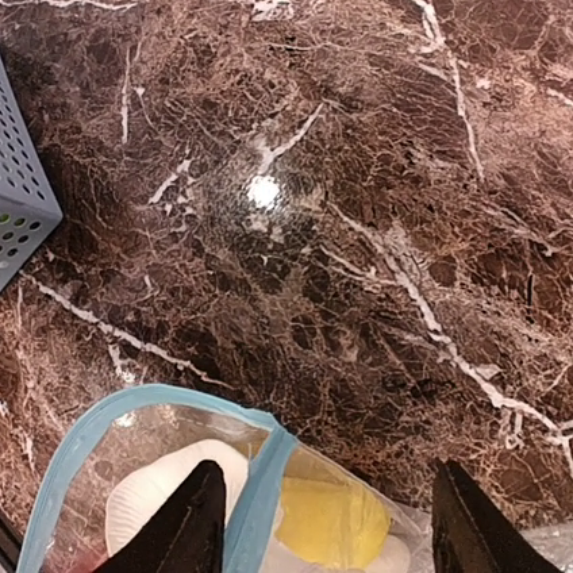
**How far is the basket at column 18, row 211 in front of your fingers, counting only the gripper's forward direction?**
0.180 m or so.

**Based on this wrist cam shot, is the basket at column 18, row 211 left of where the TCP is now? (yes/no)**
yes

